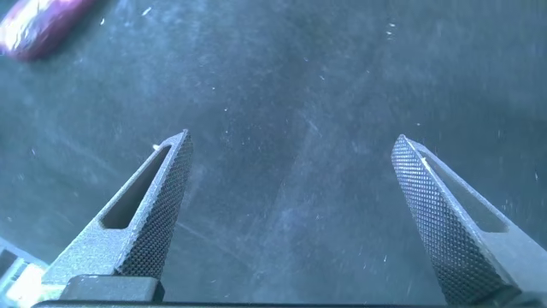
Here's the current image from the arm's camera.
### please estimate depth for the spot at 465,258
8.2 centimetres or so.

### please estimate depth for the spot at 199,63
28.4 centimetres or so.

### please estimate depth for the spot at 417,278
24.7 centimetres or so.

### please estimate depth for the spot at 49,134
32.1 centimetres or so.

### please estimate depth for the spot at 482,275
7.6 centimetres or so.

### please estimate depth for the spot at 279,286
27.3 centimetres or so.

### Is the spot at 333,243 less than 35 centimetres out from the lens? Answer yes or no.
yes

